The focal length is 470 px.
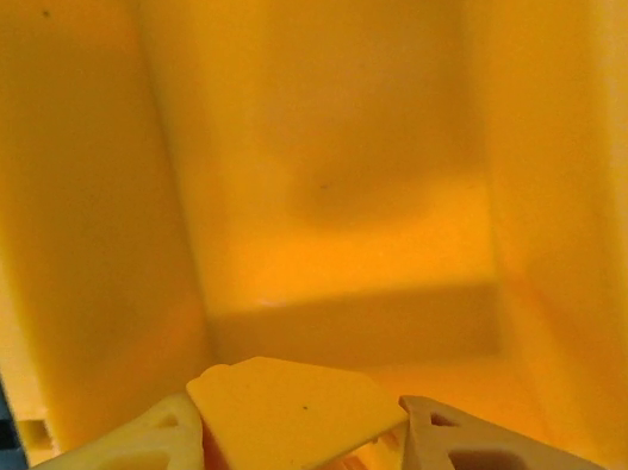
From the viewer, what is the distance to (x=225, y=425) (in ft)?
0.248

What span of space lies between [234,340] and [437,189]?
0.086 meters

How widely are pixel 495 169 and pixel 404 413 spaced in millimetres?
82

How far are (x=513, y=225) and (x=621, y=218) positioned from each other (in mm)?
57

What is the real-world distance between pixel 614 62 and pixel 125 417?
11.9 centimetres

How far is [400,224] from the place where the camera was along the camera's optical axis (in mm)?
148

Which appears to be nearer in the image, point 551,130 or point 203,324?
point 551,130

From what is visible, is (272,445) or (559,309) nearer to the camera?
(272,445)

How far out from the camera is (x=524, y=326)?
0.130 m

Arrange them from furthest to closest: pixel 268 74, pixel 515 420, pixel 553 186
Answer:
pixel 268 74 > pixel 515 420 > pixel 553 186

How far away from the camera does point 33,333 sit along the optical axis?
88 mm

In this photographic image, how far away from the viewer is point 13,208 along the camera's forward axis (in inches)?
3.43

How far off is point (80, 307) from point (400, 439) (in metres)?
0.073

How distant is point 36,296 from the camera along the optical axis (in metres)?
0.089

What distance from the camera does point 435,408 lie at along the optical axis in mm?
84

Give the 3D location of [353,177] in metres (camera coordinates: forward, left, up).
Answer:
(0.147, -0.012, 0.018)

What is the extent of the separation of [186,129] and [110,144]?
0.110 feet

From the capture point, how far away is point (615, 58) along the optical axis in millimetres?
67

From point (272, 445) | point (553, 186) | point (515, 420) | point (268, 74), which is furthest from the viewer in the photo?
point (268, 74)

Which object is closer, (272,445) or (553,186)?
(272,445)

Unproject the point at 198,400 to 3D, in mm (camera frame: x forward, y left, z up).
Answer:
(81, 20, -29)

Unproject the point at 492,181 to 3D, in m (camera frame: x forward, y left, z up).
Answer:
(0.138, -0.052, 0.015)

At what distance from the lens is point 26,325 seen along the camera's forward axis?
0.284ft
